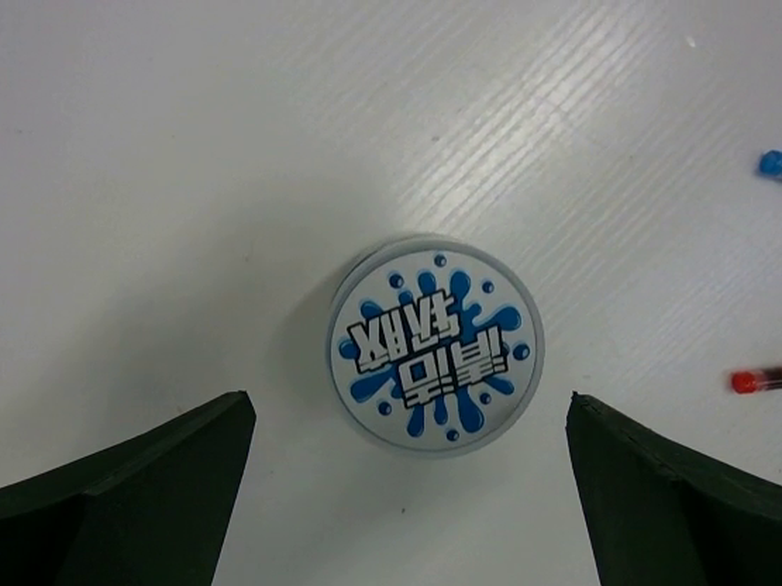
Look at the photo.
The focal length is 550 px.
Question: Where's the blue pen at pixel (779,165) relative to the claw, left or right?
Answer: For the blue pen at pixel (779,165), it's right.

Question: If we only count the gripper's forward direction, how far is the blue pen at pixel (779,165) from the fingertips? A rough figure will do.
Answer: Around 11 centimeters to go.

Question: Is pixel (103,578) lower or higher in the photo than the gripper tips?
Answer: Pixel (103,578) is lower in the photo.

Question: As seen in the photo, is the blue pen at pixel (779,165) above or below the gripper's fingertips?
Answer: The blue pen at pixel (779,165) appears above the gripper's fingertips in the photo.

